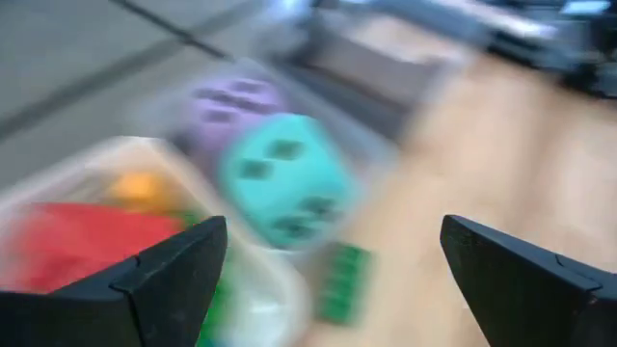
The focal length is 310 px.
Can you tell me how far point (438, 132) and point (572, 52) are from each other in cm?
30.4

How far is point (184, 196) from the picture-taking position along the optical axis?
0.766 feet

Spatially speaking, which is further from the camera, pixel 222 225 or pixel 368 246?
pixel 368 246

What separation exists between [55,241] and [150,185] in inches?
2.70

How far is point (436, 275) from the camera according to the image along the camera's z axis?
287mm

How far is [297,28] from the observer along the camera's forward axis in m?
0.409

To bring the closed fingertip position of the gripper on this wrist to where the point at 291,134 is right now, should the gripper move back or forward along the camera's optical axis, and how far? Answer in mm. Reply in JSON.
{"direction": "forward", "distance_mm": 127}

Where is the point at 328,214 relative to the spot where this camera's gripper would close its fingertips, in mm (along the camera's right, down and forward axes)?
(3, 10, 127)

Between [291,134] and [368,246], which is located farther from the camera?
[368,246]

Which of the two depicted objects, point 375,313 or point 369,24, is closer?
point 375,313

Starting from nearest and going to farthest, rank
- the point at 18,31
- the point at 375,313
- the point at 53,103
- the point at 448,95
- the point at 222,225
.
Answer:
1. the point at 222,225
2. the point at 375,313
3. the point at 448,95
4. the point at 53,103
5. the point at 18,31

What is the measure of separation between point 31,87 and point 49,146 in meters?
0.453

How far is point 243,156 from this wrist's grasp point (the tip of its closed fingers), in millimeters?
147

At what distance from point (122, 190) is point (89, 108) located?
152.0 cm

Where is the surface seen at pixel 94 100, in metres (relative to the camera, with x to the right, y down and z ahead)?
(-1.027, -0.360, 1.471)

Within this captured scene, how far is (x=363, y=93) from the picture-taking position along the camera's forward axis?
1.437ft

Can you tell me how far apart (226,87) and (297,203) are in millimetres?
140

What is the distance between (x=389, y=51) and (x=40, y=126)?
5.110 feet

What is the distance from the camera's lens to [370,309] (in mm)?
264

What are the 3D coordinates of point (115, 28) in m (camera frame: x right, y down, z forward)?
(-1.172, -0.887, 1.851)

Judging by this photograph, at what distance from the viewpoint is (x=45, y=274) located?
195mm

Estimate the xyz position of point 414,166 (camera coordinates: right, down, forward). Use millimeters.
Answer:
(121, -12, 365)

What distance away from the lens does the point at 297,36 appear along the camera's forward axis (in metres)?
0.416

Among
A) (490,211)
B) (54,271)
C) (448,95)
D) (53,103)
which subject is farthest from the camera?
(53,103)

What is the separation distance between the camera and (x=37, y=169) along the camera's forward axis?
1216 mm

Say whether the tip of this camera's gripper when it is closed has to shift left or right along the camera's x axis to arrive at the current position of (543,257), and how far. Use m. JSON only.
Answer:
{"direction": "right", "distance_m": 0.045}

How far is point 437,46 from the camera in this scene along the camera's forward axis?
1.741 feet
